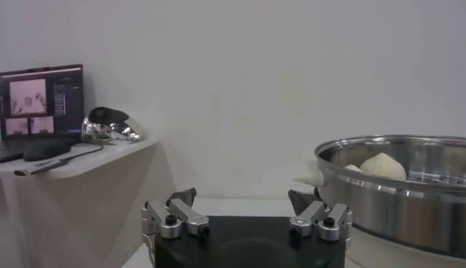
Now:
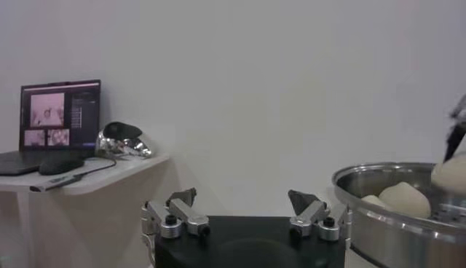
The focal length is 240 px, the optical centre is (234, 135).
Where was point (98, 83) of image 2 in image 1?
[80, 67]
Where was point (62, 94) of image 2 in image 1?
[42, 80]
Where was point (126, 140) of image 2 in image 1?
[112, 125]
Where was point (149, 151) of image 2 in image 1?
[137, 135]
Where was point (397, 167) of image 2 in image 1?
[375, 140]
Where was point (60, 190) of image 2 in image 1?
[47, 173]
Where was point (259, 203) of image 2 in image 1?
[248, 183]
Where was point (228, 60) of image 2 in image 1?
[213, 41]
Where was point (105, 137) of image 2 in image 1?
[90, 122]
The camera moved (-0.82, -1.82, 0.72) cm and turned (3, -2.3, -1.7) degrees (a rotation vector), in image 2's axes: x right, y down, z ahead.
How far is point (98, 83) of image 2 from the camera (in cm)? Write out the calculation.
In image 1: (80, 67)
Lens distortion: small
Corrected for the turn = (80, 67) rotated by (-3, 2.3, 1.7) degrees = (97, 78)
Shift in y = 78 - 83 = -5 px, too small to triangulate
Estimated depth ≈ 81.9 cm
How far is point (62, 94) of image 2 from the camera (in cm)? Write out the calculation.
In image 1: (42, 80)
Lens distortion: small
Corrected for the turn = (42, 80) rotated by (-3, 2.3, 1.7) degrees = (61, 89)
Shift in y = 89 - 94 = -5 px, too small to triangulate
Estimated depth ≈ 86.1 cm
